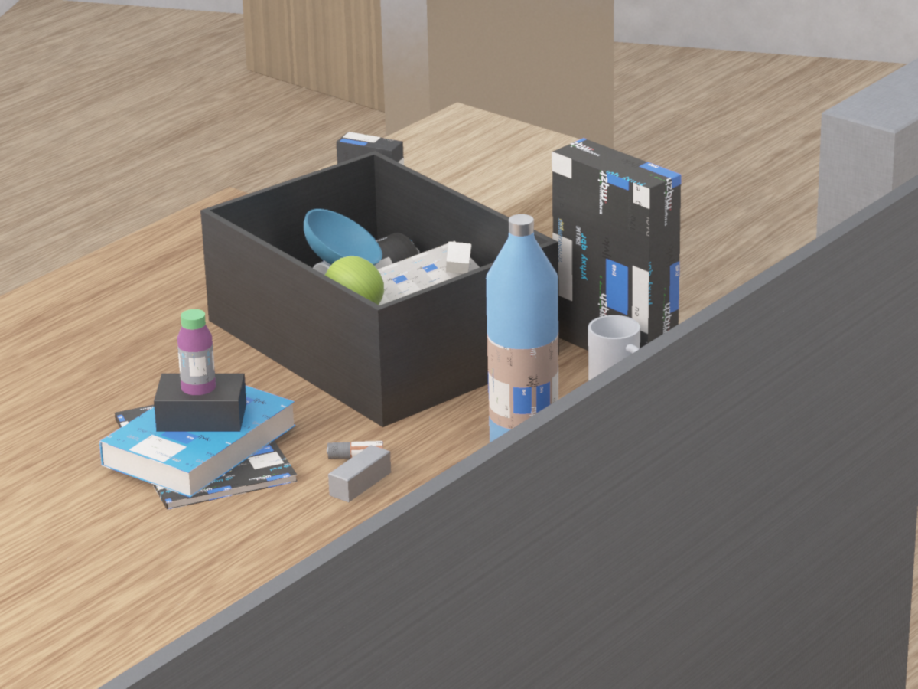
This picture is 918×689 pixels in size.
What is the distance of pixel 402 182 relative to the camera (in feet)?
12.344

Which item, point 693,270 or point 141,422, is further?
point 693,270

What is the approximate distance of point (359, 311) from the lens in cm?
340.2

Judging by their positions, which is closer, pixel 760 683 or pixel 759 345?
pixel 759 345

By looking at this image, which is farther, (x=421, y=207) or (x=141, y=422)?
(x=421, y=207)

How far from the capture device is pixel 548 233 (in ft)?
16.631

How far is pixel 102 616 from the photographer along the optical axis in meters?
3.072

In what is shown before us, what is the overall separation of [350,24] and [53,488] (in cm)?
347.7

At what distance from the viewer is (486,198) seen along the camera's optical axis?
497.3 centimetres

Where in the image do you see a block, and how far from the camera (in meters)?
(359, 473), 3.284 meters

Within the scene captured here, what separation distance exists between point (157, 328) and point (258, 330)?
0.563 ft

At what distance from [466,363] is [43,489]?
57.6 centimetres

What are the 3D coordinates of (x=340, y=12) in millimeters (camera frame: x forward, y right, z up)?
(6667, -295, 828)

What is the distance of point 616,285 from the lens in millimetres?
3529

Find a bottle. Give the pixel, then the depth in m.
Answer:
(196, 354), 3.317 m

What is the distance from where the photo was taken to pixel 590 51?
19.863ft

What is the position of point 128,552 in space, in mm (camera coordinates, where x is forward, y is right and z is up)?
(3193, -396, -248)

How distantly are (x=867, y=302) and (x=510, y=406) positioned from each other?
1.518 ft

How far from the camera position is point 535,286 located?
326.3 cm
